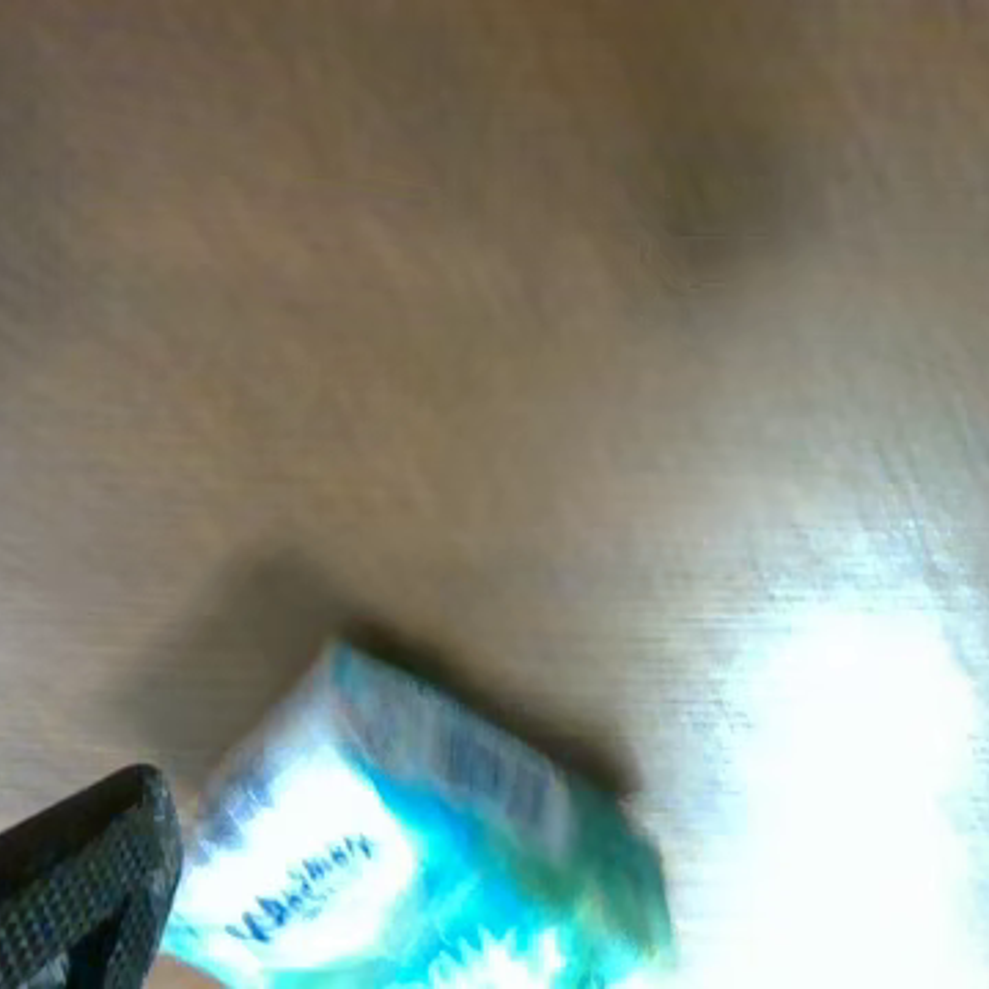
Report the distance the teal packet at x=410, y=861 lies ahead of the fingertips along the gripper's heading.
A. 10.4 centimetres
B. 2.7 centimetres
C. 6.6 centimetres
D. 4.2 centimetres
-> B. 2.7 centimetres
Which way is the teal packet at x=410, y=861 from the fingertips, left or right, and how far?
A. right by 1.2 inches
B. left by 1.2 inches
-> B. left by 1.2 inches
